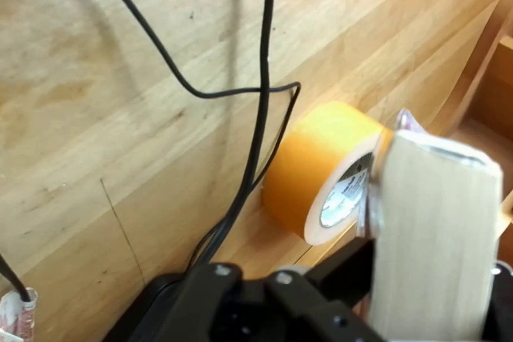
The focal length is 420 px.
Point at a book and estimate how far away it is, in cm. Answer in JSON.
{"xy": [437, 226], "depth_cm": 13.1}
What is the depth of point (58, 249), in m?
0.213
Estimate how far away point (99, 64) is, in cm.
17.1
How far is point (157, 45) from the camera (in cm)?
18.3
